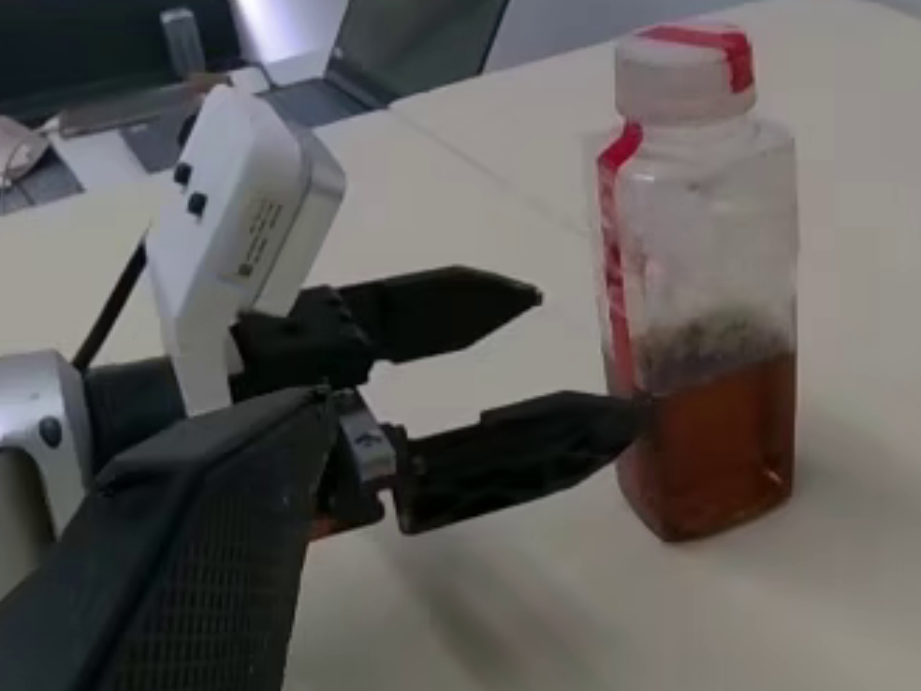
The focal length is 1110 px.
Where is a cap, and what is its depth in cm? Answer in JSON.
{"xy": [680, 71], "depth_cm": 29.3}
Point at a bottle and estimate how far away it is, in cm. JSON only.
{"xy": [694, 192], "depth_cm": 30.5}
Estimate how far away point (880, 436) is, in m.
0.392
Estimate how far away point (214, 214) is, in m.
0.249
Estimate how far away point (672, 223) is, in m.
0.308
